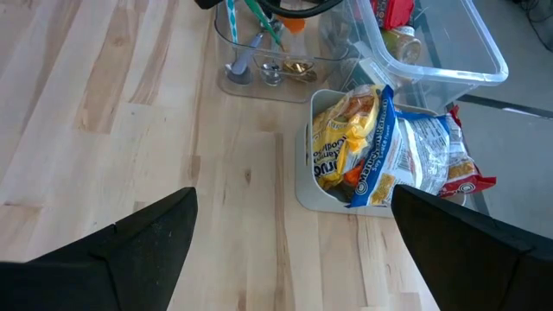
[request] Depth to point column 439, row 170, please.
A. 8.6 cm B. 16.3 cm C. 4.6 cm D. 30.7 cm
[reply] D
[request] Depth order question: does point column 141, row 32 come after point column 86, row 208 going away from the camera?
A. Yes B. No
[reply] A
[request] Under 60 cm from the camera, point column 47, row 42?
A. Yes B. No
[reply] A
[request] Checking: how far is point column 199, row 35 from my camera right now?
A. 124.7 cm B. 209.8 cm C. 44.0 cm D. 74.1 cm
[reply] C
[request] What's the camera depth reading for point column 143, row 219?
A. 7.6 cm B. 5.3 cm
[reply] A
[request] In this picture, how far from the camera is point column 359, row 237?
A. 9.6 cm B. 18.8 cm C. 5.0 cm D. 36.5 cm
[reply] D
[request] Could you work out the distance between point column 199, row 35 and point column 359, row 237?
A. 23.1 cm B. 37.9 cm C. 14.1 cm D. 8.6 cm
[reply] B
